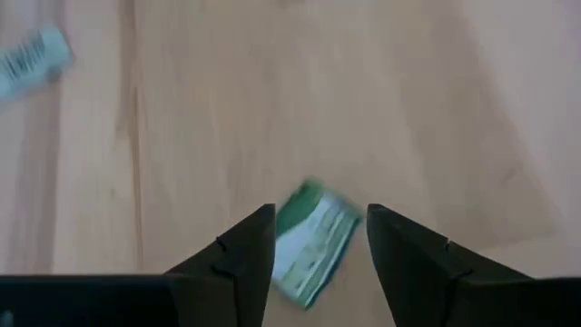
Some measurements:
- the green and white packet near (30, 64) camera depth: 0.18m
